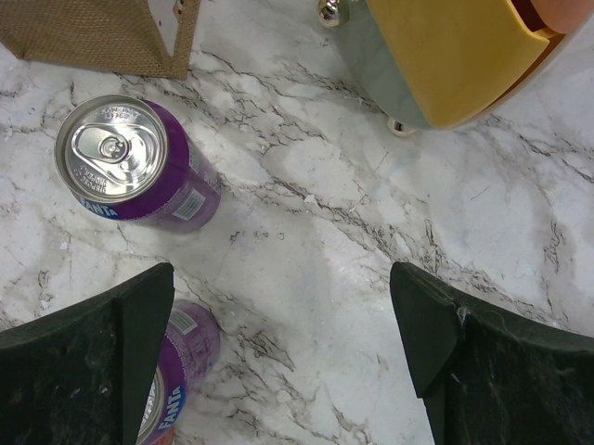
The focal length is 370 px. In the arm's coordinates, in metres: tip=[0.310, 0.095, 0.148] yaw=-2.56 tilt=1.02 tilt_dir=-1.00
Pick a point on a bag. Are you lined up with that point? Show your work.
Bag: pixel (141, 37)
Going straight down, the gripper lands at: (283, 272)
Offset right in the picture ~ -0.102 m
Offset up in the picture ~ 0.169 m
Picture right, in the arm's axes = (cos(yaw), sin(yaw)) = (cos(-2.56), sin(-2.56)) = (-0.836, -0.549)
Picture up, in the arm's axes = (-sin(yaw), cos(yaw)) = (0.549, -0.836)
Move = offset right * picture right + offset up * picture up = -0.102 * (-0.836, -0.549) + 0.169 * (0.549, -0.836) = (0.178, -0.085) m
Target = tip + move = (0.310, 0.095) + (0.178, -0.085) = (0.488, 0.010) m
Length of the move = sqrt(0.178**2 + (-0.085)**2) = 0.197 m
Lined up (within 0.02 m)? 0.197 >= 0.02, so no
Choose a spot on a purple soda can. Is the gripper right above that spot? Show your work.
Purple soda can: pixel (128, 162)
Going straight down, the gripper lands at: (283, 272)
Offset right in the picture ~ -0.073 m
Offset up in the picture ~ 0.051 m
Picture right, in the arm's axes = (cos(yaw), sin(yaw)) = (cos(-2.56), sin(-2.56)) = (-0.836, -0.549)
Picture up, in the arm's axes = (-sin(yaw), cos(yaw)) = (0.549, -0.836)
Move = offset right * picture right + offset up * picture up = -0.073 * (-0.836, -0.549) + 0.051 * (0.549, -0.836) = (0.089, -0.003) m
Target = tip + move = (0.310, 0.095) + (0.089, -0.003) = (0.399, 0.092) m
Length of the move = sqrt(0.089**2 + (-0.003)**2) = 0.089 m
Lined up (within 0.02 m)? 0.089 >= 0.02, so no
